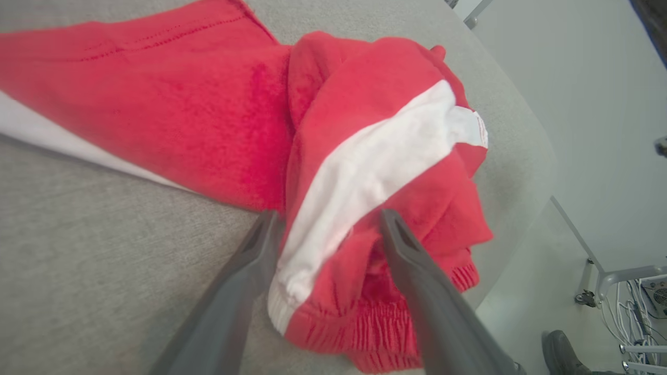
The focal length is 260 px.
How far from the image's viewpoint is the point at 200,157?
116mm

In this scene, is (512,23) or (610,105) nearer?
(610,105)

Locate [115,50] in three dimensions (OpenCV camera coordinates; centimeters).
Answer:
(-10.2, -7.1, 11.5)

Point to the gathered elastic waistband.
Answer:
(365, 334)

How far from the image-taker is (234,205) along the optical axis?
0.129 metres

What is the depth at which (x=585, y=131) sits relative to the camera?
0.936m

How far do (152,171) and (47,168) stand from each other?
0.038 m

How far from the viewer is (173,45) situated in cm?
13.1

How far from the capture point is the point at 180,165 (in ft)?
0.370

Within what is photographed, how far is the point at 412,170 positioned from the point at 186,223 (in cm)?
10.3

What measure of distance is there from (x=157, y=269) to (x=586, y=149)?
4.321 ft

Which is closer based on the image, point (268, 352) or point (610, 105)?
point (268, 352)

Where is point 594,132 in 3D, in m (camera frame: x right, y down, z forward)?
(0.989, -0.257, 0.917)

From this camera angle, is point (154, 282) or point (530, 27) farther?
point (530, 27)

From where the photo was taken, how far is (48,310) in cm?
8.4

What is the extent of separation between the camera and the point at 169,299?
10.4 cm

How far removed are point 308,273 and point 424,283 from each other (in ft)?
0.131

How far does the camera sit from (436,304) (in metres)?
0.065
